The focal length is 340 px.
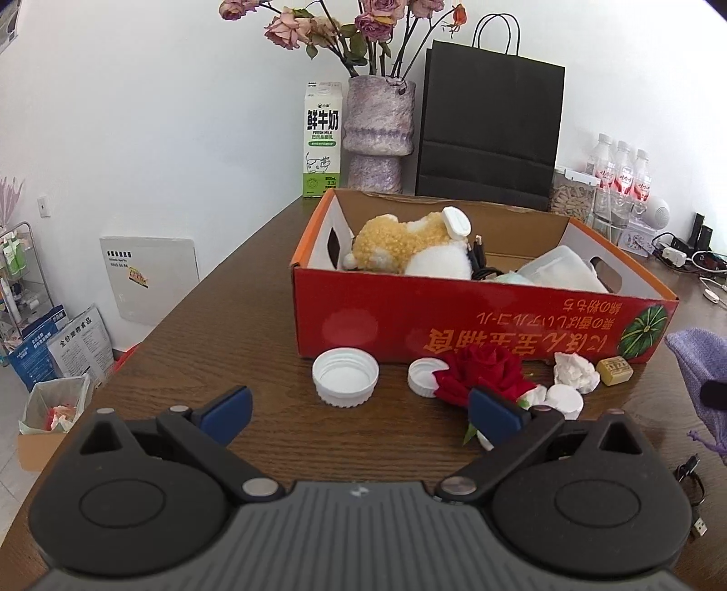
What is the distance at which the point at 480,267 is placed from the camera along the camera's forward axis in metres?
0.279

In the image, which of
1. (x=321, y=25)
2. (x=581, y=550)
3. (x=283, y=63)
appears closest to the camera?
(x=581, y=550)

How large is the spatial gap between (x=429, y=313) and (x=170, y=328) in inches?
8.41

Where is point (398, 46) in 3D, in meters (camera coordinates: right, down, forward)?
(0.068, -0.464, 0.481)

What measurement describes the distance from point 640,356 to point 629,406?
70 mm

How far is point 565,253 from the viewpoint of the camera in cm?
26.0

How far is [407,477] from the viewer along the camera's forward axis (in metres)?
0.161

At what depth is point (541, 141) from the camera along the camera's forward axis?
50.2 centimetres

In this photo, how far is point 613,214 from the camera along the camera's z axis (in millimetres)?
507

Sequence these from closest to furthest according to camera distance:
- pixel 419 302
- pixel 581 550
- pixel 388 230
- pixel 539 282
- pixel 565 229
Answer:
pixel 581 550, pixel 419 302, pixel 539 282, pixel 388 230, pixel 565 229

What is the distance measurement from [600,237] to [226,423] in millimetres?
420

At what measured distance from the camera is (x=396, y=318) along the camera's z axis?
0.212m

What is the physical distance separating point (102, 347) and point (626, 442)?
1.508 m

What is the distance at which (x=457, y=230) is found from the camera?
10.14 inches

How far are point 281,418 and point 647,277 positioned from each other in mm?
349

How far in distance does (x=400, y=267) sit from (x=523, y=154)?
0.430 metres

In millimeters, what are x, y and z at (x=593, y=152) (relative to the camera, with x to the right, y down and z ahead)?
(510, -333, 562)

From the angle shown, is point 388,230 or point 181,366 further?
point 388,230

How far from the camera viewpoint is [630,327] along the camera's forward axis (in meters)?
0.214

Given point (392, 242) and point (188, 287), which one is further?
point (188, 287)

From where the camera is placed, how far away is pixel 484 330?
0.710 feet

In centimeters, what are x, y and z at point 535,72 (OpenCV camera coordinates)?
(31.4, -41.5, 44.4)

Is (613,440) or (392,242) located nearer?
(613,440)
